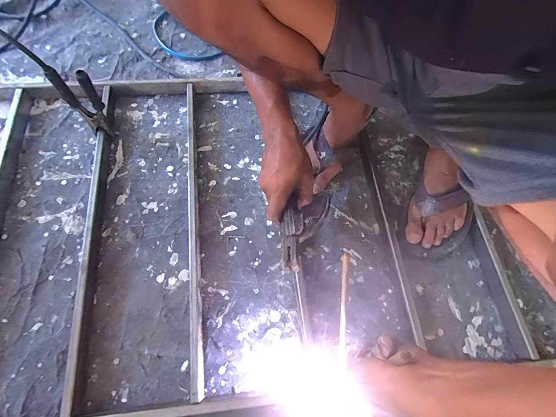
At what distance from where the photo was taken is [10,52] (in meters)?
0.67

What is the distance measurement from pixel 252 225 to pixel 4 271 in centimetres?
42.6

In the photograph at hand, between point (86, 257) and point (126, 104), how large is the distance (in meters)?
0.36

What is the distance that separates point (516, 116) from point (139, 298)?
58.3 centimetres

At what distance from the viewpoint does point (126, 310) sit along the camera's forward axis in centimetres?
46.8

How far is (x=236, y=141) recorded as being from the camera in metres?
0.61

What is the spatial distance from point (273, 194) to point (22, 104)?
59.8cm

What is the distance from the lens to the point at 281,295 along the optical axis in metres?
0.49

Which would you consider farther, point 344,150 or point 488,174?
point 344,150

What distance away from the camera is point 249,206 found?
0.55 m

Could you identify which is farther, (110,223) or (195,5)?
(110,223)

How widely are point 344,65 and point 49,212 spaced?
569mm

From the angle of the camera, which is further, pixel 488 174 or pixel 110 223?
pixel 110 223

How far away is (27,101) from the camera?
0.60 meters

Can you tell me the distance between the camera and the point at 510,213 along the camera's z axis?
32.4 cm

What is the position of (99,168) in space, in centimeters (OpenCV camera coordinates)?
(-33.4, -7.5, 52.6)

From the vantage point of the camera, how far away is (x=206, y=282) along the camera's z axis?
1.630ft

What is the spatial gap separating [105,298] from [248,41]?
0.46 metres

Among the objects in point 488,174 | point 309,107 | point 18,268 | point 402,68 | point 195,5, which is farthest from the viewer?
point 309,107

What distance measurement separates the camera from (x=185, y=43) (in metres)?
0.72

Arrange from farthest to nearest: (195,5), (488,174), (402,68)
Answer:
(402,68), (488,174), (195,5)

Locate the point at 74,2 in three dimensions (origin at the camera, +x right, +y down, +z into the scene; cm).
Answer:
(-54.1, -54.8, 74.9)

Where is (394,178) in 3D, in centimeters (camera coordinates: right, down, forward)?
(24.1, -6.3, 58.4)
